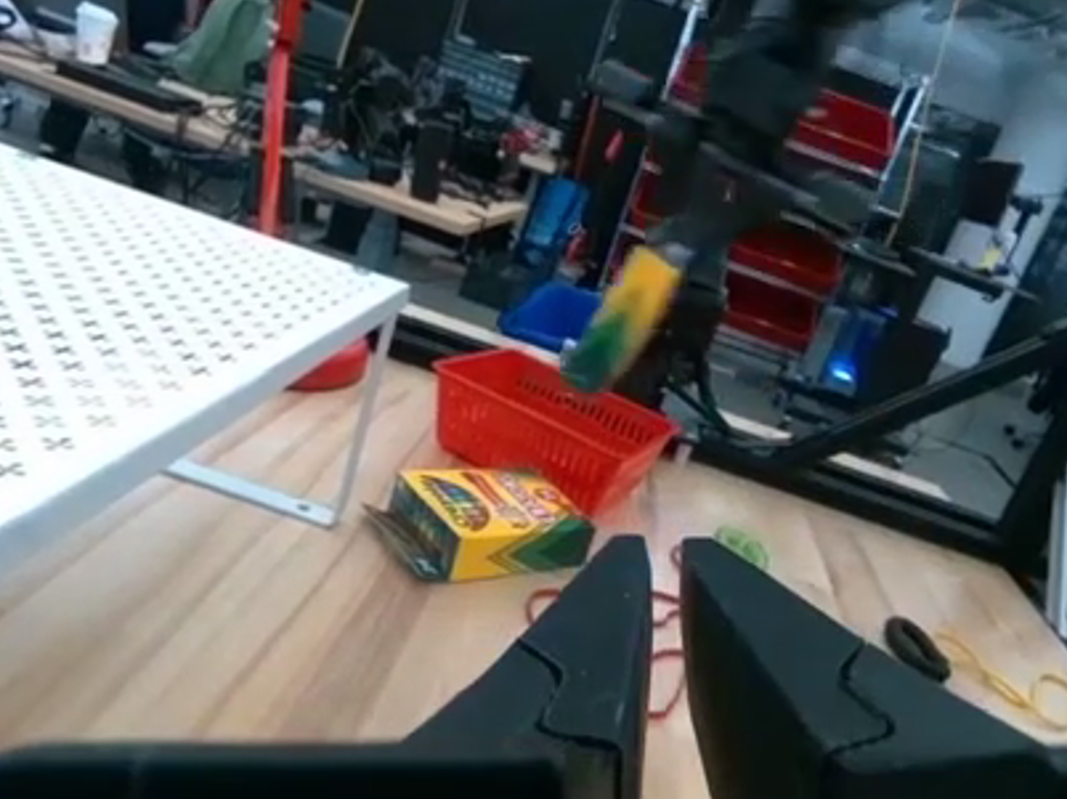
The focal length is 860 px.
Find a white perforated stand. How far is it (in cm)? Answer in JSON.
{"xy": [11, 327], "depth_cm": 24.4}
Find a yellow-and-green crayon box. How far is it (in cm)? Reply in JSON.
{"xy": [471, 526], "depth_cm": 45.7}
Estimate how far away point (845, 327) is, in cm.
348.2
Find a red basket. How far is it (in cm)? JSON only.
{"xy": [518, 423], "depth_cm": 55.9}
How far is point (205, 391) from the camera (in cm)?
24.6
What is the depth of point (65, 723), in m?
0.294
